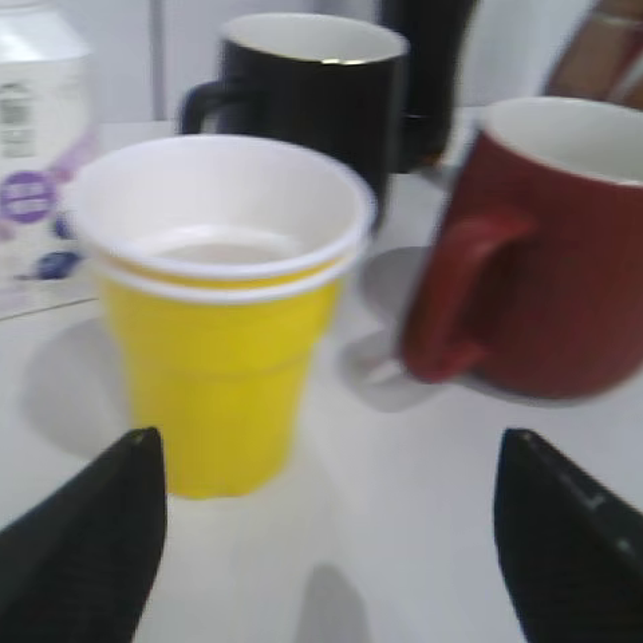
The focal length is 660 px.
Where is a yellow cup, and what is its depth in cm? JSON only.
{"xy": [216, 338], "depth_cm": 14.1}
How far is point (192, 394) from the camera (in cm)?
15.4
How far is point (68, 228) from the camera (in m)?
0.236
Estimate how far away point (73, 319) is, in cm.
24.7
